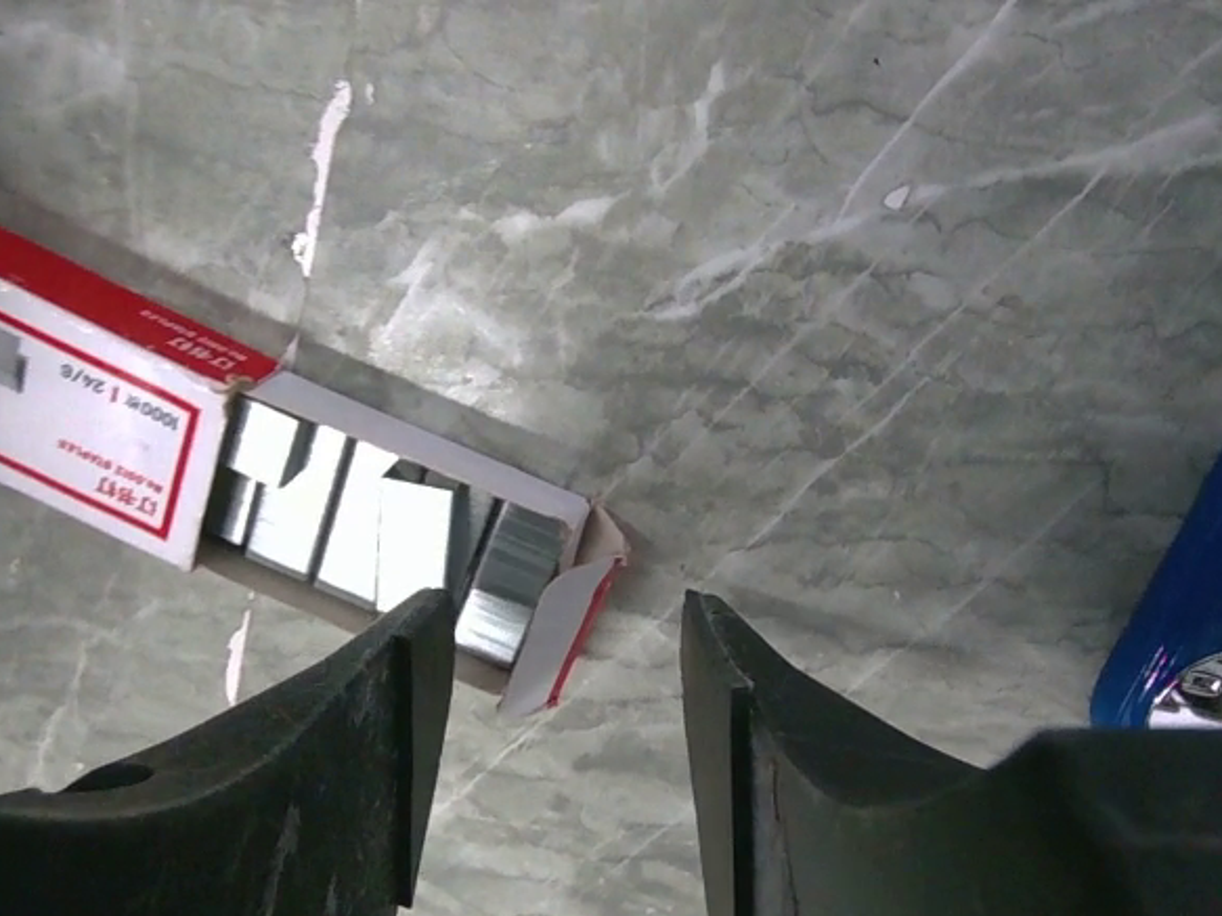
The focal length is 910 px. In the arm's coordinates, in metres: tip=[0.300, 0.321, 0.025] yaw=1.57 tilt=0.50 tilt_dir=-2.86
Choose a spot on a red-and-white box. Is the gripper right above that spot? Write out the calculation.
Red-and-white box: pixel (86, 378)
Where the gripper would land: (581, 574)
Offset right in the image ≈ -0.077 m
Offset up in the image ≈ 0.037 m
Image right, in the arm's axes = (cos(yaw), sin(yaw)) = (cos(1.57), sin(1.57)) = (0.001, 1.000)
Image up, in the arm's axes = (-sin(yaw), cos(yaw)) = (-1.000, 0.001)
Move = offset right × image right + offset up × image up = -0.077 × (0.001, 1.000) + 0.037 × (-1.000, 0.001) = (-0.037, -0.077) m
Goal = tip + move = (0.300, 0.321) + (-0.037, -0.077) = (0.263, 0.244) m
Distance to move = √((-0.037)² + (-0.077)²) = 0.085 m
Lined up (within 0.02 m)? 0.085 ≥ 0.02, so no
